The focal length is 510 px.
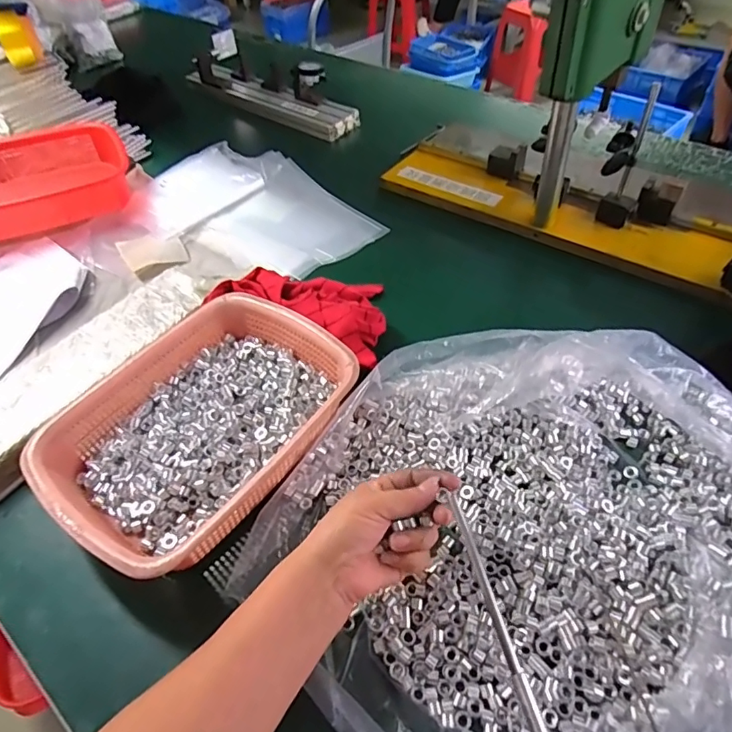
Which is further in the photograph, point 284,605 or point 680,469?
point 680,469

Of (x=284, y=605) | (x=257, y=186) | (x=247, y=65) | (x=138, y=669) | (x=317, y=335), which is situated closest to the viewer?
(x=284, y=605)

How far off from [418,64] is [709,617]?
261.7 centimetres

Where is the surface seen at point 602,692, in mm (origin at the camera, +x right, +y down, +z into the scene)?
(179, 247, 382)

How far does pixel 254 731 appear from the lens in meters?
0.347

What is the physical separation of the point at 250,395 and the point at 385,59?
1904 millimetres

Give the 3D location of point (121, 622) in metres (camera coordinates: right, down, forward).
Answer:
(-0.209, 0.219, 0.435)

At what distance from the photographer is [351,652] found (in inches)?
16.40

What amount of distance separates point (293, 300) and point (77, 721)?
460mm

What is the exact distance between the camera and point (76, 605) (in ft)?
1.467

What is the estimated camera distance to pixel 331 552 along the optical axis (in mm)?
381

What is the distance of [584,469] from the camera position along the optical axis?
50.2 cm

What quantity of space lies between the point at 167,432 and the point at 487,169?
25.99 inches

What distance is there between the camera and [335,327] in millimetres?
610

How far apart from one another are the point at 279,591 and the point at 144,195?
0.748 m

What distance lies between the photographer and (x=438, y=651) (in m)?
0.403

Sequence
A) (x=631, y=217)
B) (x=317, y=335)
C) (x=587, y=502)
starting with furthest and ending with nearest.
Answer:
(x=631, y=217)
(x=317, y=335)
(x=587, y=502)

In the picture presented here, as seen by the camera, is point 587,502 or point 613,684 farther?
point 587,502

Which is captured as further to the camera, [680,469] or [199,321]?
[199,321]

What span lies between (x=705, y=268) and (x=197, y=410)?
0.662 meters

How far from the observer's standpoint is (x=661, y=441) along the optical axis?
0.521m

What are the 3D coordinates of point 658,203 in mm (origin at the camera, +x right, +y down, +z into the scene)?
(417, -231, 713)

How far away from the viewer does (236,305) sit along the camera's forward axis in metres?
0.605
